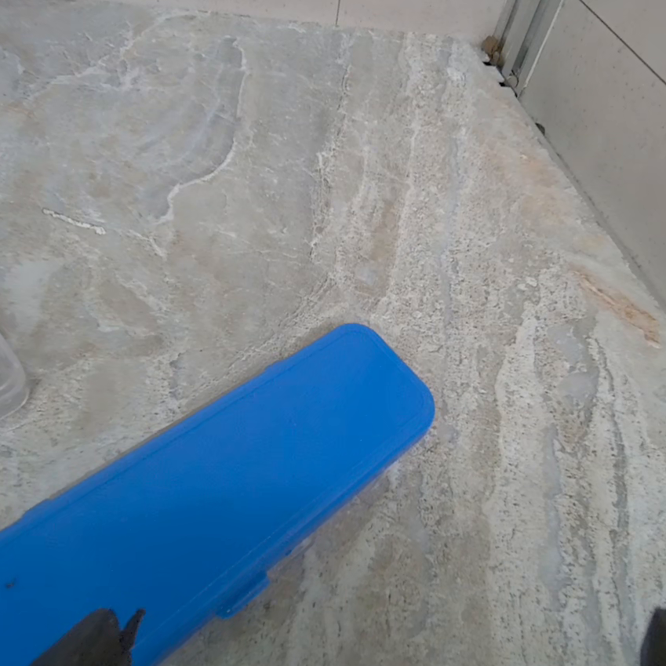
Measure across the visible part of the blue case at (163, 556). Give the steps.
Actual span ~ 5.0 cm
Opposite edges: (109, 465), (203, 623)
Apparent span = sqrt((203 - 109)**2 + (623 - 465)**2) = 184 px
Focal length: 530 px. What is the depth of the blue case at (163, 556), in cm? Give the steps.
Depth = focal length * actual span / apparent span = 530 * 5.0 / 184 = 14.4 cm
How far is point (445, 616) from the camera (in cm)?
16.6
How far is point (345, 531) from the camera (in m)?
0.17
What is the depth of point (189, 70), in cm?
31.2
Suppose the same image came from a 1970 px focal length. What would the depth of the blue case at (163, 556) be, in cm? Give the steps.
Depth = focal length * actual span / apparent span = 1970 * 5.0 / 184 = 53.5 cm
